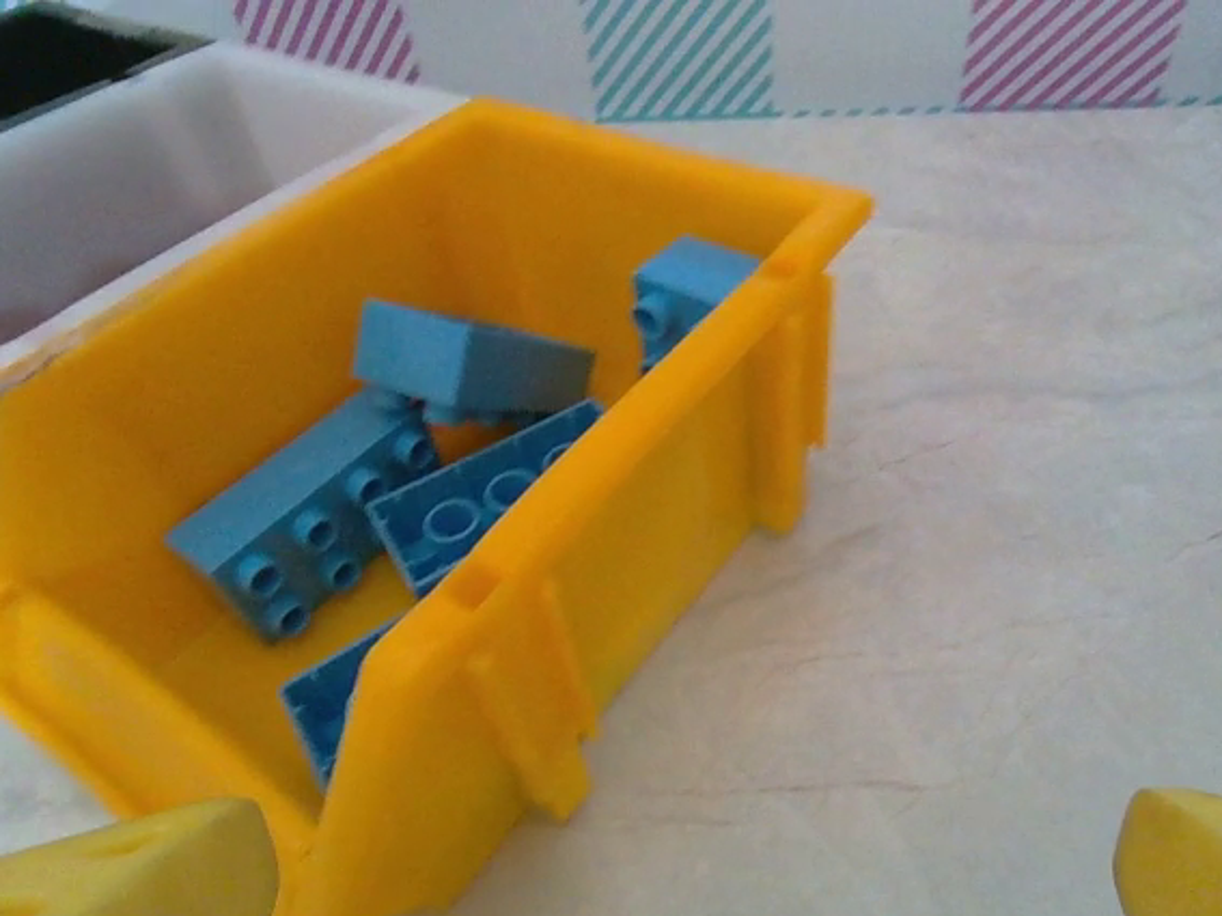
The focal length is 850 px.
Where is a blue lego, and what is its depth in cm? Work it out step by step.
Position in the image: (285, 539)
Opposite edges: (274, 457), (367, 560)
Apparent span = √((367 - 274)² + (560 - 457)²) = 139 px
Real span ≈ 3.3 cm
Depth = focal length · real span / apparent span = 850 · 3.3 / 139 = 20.2 cm
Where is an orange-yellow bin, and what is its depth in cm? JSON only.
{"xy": [514, 216], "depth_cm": 23.4}
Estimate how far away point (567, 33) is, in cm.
39.8
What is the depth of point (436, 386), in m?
0.196
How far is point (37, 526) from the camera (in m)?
0.170
